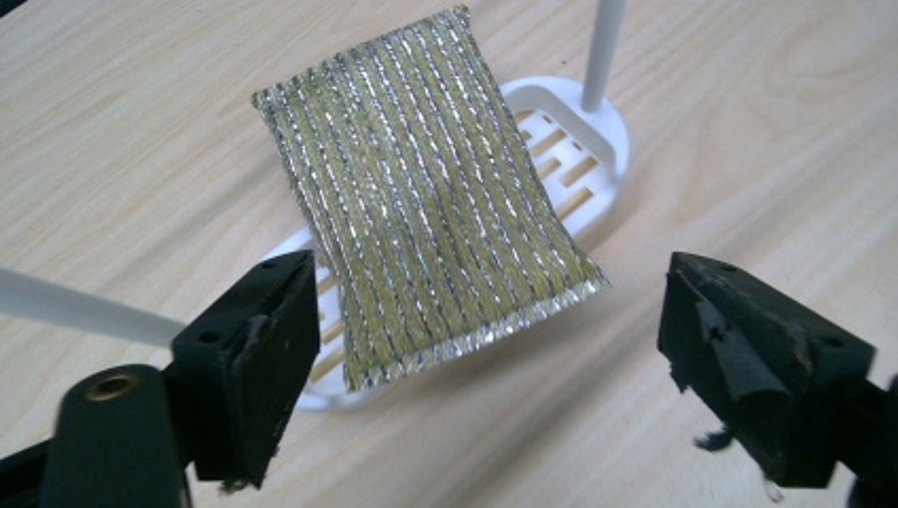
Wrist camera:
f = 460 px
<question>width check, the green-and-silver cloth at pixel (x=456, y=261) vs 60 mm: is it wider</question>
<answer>yes</answer>
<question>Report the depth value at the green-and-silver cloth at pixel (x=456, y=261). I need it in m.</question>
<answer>The distance between the lens and the green-and-silver cloth at pixel (x=456, y=261) is 0.157 m.</answer>
